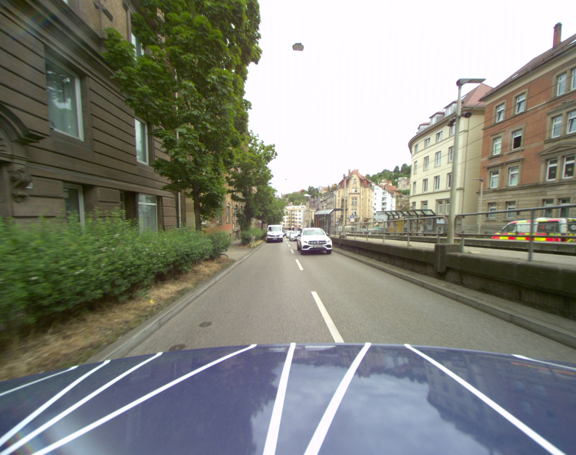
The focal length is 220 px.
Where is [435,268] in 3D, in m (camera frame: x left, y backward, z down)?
(-3.73, -5.49, 1.05)

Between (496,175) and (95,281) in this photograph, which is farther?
(496,175)

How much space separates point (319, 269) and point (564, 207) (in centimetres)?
2706

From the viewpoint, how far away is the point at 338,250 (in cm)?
1471

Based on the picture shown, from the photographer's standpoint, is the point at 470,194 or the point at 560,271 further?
the point at 470,194

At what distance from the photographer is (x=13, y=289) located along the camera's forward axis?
2.10 m

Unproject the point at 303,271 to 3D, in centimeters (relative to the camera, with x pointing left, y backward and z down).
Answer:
(-60, -876, 174)

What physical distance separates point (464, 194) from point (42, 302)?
1420 inches

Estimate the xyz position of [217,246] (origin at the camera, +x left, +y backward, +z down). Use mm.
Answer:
(2736, -8744, 743)

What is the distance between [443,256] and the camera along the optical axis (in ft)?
17.2

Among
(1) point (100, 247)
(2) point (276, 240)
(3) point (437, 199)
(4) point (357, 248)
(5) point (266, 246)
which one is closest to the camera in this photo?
(1) point (100, 247)

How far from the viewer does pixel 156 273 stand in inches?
173

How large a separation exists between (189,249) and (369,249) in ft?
24.2

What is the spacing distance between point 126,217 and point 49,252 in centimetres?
707

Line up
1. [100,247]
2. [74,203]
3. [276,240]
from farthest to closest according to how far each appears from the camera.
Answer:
[276,240]
[74,203]
[100,247]

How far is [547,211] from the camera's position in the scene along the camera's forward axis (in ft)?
61.6

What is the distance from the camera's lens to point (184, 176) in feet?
25.3

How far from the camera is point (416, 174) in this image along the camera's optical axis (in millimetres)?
37503

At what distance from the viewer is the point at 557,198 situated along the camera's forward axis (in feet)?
58.5

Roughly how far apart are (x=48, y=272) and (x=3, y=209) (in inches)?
162

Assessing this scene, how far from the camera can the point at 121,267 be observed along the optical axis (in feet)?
11.1

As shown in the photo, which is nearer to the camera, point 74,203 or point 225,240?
point 74,203

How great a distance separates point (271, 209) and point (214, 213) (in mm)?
24346
